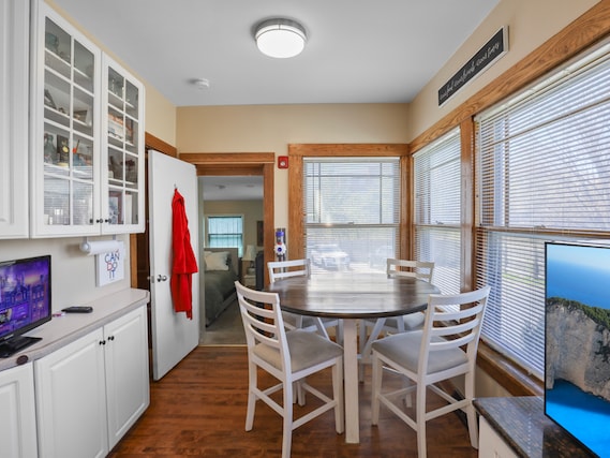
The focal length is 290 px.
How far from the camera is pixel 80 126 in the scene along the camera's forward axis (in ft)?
5.16

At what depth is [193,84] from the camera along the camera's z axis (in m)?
2.61

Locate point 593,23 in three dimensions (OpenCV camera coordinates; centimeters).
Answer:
(113, -81, 114)

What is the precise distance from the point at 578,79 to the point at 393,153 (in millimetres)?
1903

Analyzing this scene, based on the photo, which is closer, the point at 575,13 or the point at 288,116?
the point at 575,13

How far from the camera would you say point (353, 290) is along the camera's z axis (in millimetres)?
2122

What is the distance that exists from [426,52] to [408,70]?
0.28 m

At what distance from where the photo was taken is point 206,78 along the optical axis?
8.30 ft

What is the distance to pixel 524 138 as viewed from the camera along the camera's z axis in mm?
1592

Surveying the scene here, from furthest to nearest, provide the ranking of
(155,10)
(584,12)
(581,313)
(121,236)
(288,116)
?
1. (288,116)
2. (121,236)
3. (155,10)
4. (584,12)
5. (581,313)

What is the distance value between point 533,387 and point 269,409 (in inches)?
64.0

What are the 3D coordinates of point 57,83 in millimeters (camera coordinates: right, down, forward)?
(-1232, -724, 1413)

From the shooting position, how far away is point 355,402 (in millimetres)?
1719

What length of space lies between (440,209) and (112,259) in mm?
2703

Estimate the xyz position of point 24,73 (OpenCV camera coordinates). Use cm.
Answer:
(-120, -66, 121)

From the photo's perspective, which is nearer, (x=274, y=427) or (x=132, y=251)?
(x=274, y=427)

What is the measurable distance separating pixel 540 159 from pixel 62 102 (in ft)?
8.06

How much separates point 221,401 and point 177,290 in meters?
1.07

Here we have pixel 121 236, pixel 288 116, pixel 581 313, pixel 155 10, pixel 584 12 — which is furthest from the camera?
pixel 288 116

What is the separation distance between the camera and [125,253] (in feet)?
7.48

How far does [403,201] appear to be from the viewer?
10.5ft

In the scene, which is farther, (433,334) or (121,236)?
(121,236)

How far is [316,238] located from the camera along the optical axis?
3.25m
